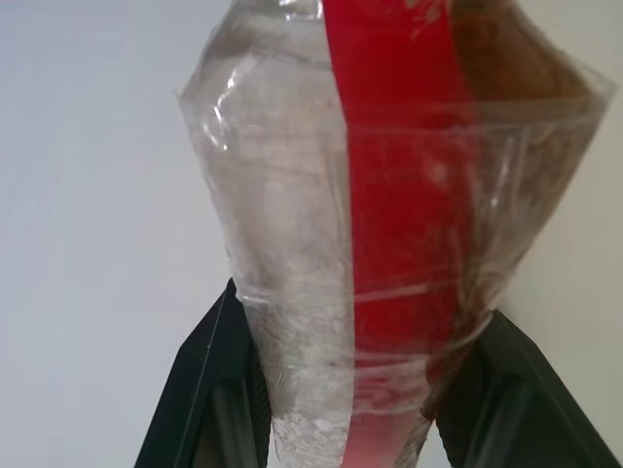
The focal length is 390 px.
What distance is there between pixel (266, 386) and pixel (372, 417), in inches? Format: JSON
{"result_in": 0.8}

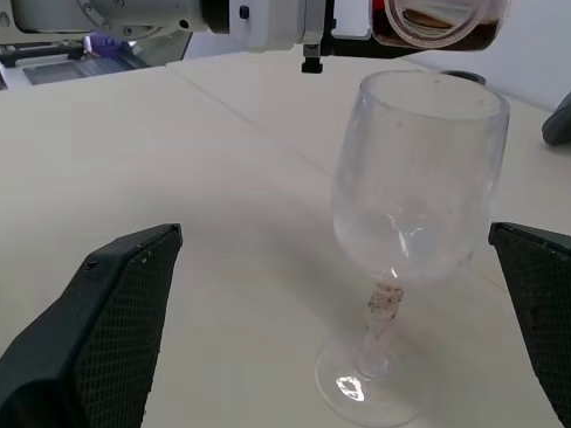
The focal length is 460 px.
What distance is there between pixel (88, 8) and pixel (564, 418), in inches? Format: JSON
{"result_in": 9.7}

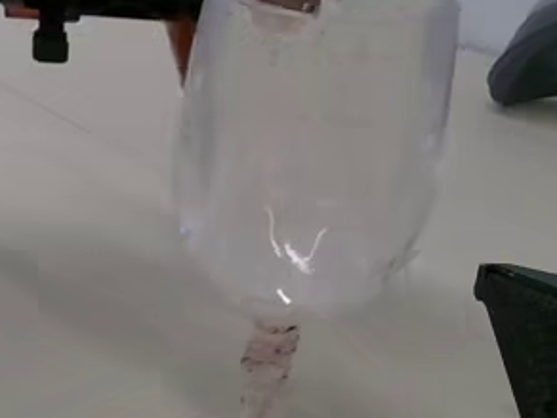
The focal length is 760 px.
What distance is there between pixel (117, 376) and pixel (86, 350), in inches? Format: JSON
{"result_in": 0.8}

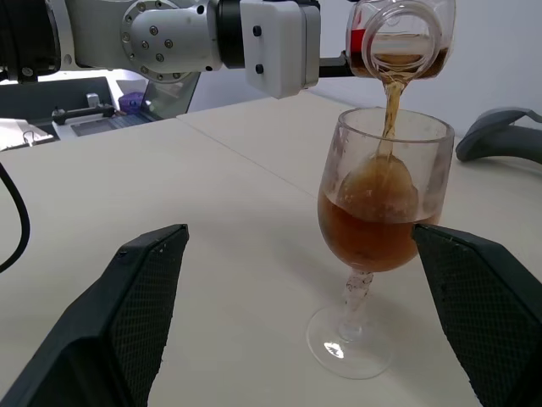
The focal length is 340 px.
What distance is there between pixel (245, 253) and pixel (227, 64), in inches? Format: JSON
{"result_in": 7.2}

